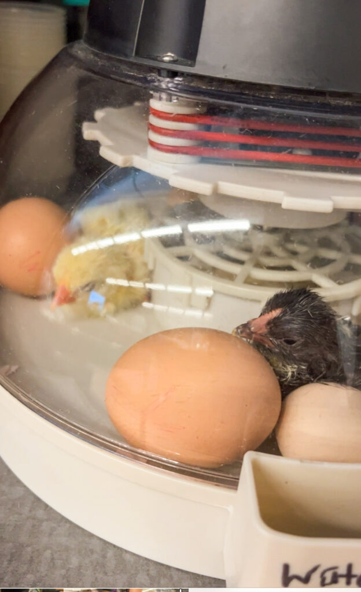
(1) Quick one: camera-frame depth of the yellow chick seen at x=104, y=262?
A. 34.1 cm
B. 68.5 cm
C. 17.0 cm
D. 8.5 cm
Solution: A
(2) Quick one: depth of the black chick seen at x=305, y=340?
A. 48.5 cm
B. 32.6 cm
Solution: B
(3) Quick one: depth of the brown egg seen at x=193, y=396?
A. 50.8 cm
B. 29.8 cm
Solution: B
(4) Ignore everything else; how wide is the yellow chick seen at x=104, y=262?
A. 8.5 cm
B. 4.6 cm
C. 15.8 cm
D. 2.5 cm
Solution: B
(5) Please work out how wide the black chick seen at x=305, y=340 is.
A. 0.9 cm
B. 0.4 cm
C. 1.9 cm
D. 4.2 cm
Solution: D
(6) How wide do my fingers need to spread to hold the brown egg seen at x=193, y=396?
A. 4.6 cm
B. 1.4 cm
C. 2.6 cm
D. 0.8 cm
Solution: A
